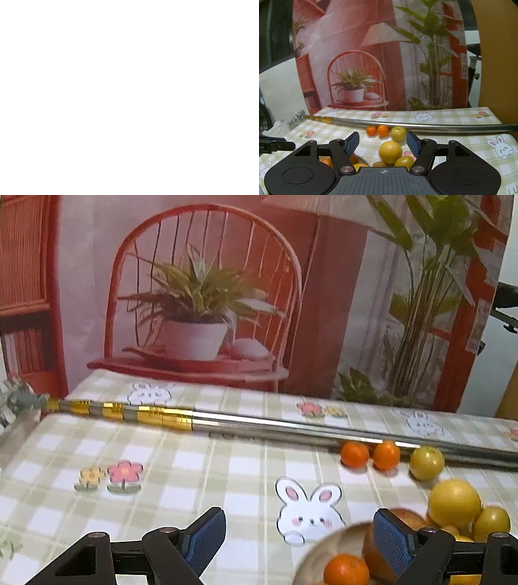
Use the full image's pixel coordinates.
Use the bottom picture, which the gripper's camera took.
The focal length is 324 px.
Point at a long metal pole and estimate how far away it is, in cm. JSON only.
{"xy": [304, 432], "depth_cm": 39.6}
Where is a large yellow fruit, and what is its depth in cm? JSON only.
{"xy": [453, 502], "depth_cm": 29.6}
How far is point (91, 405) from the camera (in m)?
0.367
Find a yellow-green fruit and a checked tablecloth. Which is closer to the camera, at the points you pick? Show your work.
Yellow-green fruit: pixel (427, 462), depth ≈ 36.8 cm
Checked tablecloth: pixel (174, 487), depth ≈ 30.7 cm
Depths: 30.7 < 36.8
Answer: checked tablecloth
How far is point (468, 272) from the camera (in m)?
0.612
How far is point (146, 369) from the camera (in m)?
0.631
